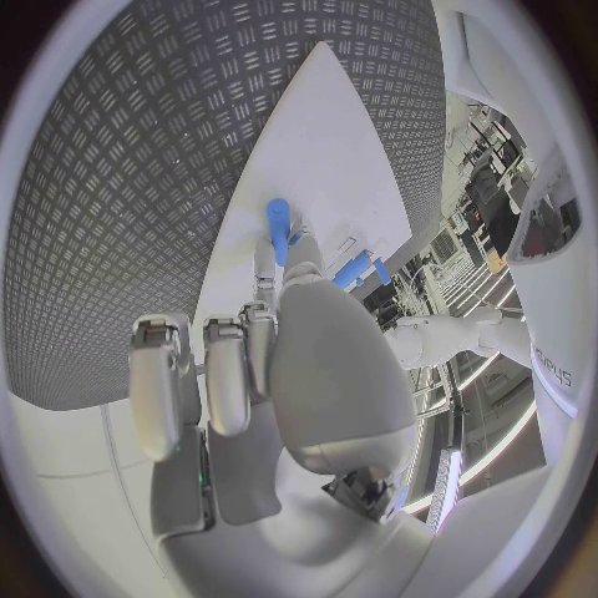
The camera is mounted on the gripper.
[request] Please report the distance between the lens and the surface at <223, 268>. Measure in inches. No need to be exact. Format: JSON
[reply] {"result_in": 5}
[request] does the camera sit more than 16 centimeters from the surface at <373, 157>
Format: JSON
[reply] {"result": false}
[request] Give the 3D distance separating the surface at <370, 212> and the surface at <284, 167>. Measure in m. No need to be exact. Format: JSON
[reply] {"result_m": 0.12}
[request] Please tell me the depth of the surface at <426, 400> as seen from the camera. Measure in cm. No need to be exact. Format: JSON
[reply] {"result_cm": 194}
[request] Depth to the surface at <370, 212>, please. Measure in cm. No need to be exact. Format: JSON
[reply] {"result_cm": 16}
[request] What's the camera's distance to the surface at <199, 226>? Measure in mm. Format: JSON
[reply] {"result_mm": 92}
